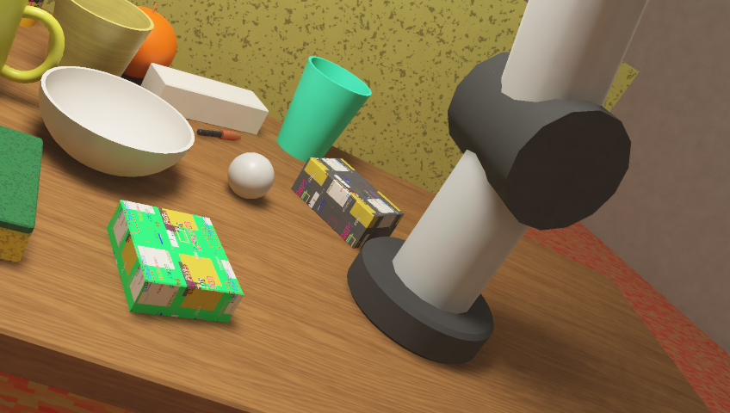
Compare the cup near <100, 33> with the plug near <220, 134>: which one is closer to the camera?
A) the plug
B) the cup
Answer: B
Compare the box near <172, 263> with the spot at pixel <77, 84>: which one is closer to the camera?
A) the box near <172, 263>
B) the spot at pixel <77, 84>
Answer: A
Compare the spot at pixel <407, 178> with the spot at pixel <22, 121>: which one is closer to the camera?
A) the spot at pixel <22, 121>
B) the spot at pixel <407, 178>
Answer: A
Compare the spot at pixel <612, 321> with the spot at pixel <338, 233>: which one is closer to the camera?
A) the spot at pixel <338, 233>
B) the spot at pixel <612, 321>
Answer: A
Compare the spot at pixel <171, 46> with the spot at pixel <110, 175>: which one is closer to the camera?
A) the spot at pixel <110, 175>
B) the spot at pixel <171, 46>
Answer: A
